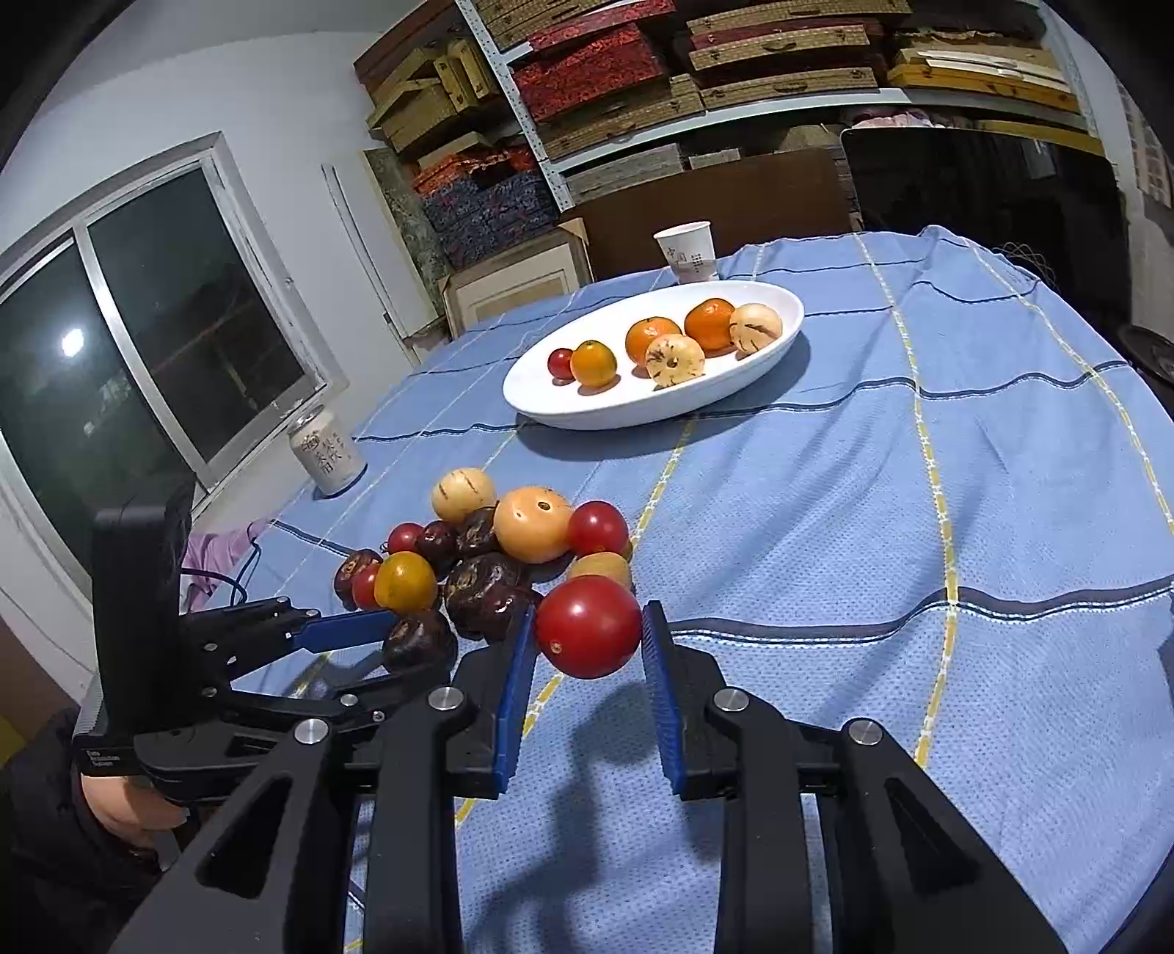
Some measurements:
For moving the red tomato seen at (588, 621) to the paper cup, state the direction in the image: up or down.
Up.
In camera terms, the target is the paper cup seen at (687, 246): what left/right, up/down and forward/back move should the pale yellow round fruit seen at (462, 492) make to get there? Measure in metres.
Right 0.193 meters; up 0.298 meters; forward 0.204 meters.
Does the width of the red tomato seen at (588, 621) exceed 0.062 meters? Yes or no?
No.
The paper cup is the goal; which way does the red tomato seen at (588, 621) move relative to the camera: farther or closer?
Farther.
